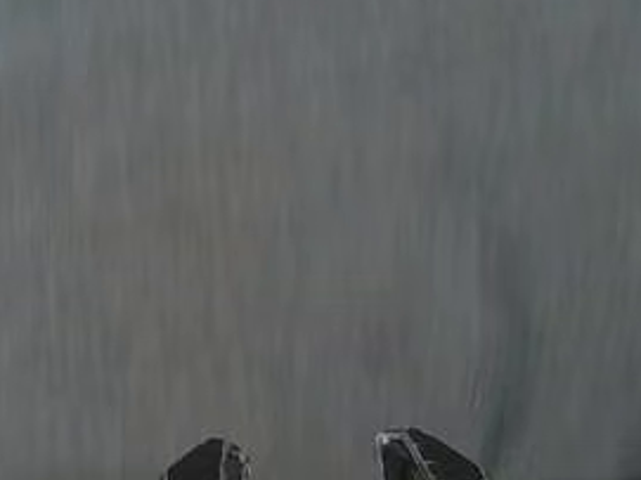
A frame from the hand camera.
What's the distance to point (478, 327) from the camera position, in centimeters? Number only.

18.0

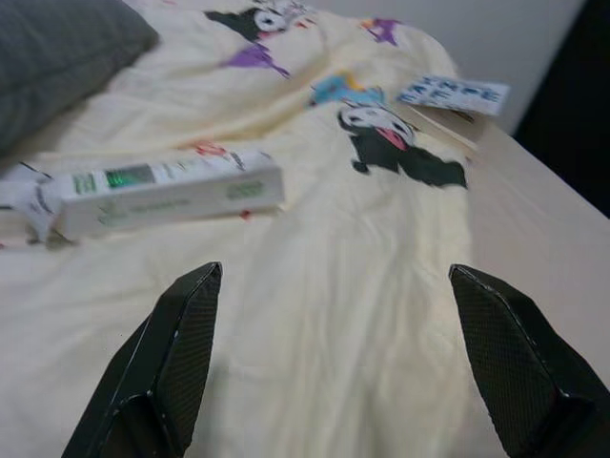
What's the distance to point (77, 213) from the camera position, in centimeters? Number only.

20.7

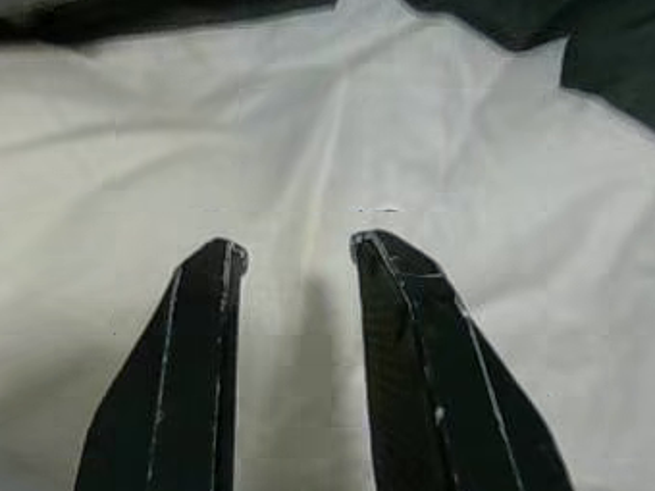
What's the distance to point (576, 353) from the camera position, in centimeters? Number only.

18.2

